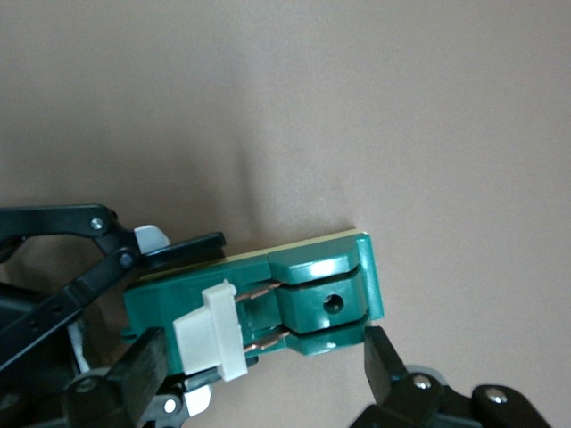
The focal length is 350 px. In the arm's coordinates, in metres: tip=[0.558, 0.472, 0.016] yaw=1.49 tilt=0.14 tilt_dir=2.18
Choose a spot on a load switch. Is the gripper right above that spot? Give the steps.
Load switch: at (308, 299)
Spot straight below the gripper: (265, 340)
Error right in the picture ≈ 0.017 m
Error up in the picture ≈ 0.023 m
Picture right, in the arm's axes = (cos(yaw), sin(yaw)) = (cos(1.49), sin(1.49)) = (0.081, 0.997)
Picture up, in the arm's axes = (-sin(yaw), cos(yaw)) = (-0.997, 0.081)
Move = error right * picture right + error up * picture up = 0.017 * (0.081, 0.997) + 0.023 * (-0.997, 0.081) = (-0.022, 0.019) m
New position = tip + move = (0.558, 0.472) + (-0.022, 0.019) = (0.536, 0.491) m
Distance to move = sqrt((-0.022)^2 + 0.019^2) = 0.029 m
Lined up (within 0.02 m)? 0.029 >= 0.02, so no
